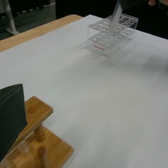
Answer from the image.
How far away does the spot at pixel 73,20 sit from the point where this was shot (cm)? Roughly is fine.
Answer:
68
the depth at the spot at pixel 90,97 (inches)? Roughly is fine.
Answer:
13
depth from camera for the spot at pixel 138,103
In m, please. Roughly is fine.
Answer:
0.32
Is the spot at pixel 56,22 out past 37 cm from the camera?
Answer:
Yes
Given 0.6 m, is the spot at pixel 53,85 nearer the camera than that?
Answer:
Yes
